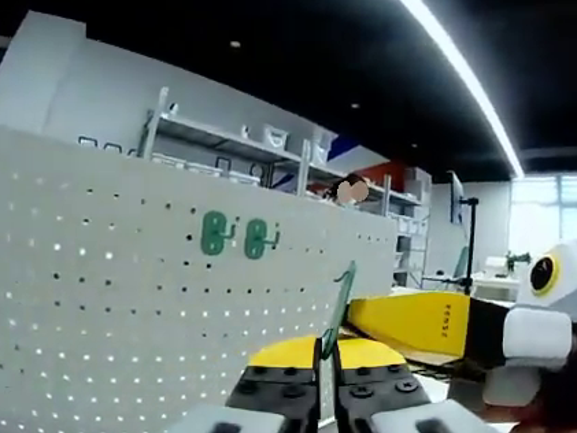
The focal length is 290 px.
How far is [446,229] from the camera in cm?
496.4

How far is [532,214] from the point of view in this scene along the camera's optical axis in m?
4.061

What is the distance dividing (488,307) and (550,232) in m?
5.981

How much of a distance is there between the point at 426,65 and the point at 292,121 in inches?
70.00

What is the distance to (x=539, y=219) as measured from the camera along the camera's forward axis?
3.942 m

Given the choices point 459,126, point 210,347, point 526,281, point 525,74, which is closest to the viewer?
point 526,281

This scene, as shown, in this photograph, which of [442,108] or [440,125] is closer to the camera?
[442,108]

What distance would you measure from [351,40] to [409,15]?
2.024ft

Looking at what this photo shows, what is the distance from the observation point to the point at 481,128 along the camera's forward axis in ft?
10.858

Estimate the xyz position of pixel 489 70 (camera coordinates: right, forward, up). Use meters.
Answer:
(1.991, 2.116, 1.460)

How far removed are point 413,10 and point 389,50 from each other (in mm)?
832

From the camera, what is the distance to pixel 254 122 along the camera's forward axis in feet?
10.415

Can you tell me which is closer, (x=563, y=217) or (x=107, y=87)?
(x=107, y=87)

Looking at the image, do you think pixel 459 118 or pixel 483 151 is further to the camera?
pixel 483 151

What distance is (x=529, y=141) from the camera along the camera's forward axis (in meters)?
3.236

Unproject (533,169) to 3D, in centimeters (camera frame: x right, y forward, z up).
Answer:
(465.4, 402.1, 84.7)

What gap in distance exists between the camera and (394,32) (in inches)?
78.86

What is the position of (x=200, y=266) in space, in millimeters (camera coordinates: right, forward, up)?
(-89, 280, -50)

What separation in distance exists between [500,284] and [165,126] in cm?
373.1

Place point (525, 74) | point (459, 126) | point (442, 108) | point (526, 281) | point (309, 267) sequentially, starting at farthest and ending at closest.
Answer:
point (459, 126) → point (442, 108) → point (525, 74) → point (309, 267) → point (526, 281)

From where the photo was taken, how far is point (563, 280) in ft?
0.350

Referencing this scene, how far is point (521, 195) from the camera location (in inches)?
168.52

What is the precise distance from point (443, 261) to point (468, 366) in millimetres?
5603
